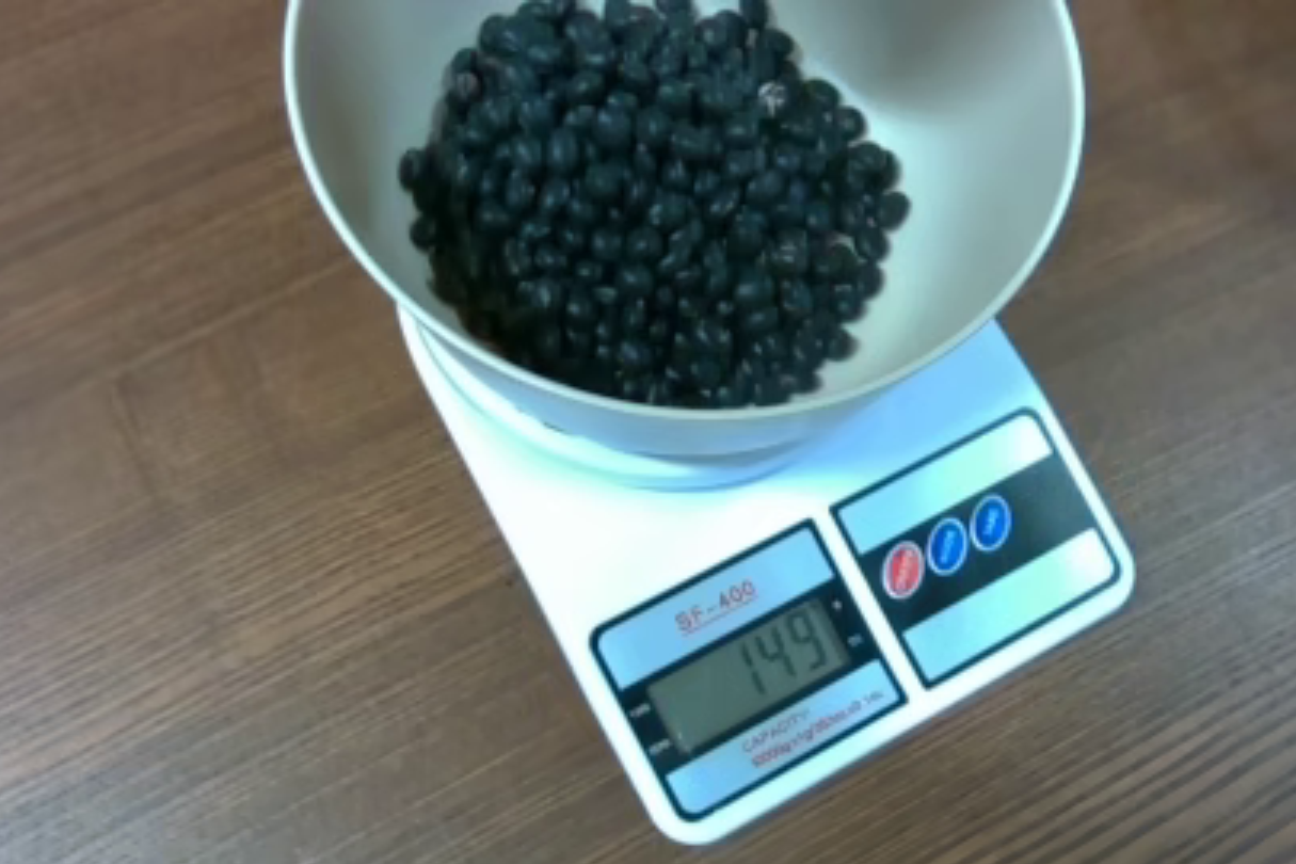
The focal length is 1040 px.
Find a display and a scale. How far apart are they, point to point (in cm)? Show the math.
Display: at (785, 654), depth ≈ 27.3 cm
Scale: at (795, 593), depth ≈ 27.6 cm
Gap across the image ≈ 1.6 cm
Depth gap = 27.6 − 27.3 = 0.3 cm
Total distance = √(gap across the image² + depth gap²) = √(1.6² + 0.3²) = 1.6 cm
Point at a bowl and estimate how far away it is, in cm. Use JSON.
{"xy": [958, 68], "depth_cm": 26.2}
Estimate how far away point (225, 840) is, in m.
0.267
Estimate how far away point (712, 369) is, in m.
0.257
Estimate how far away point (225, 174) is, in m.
0.312
